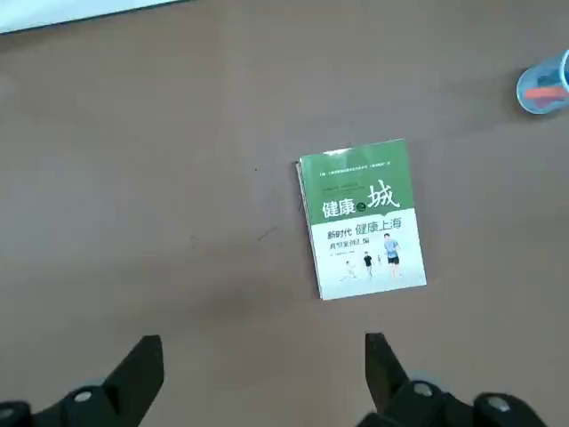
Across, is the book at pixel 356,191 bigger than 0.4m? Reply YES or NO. NO.
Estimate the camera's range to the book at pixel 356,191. 22in.
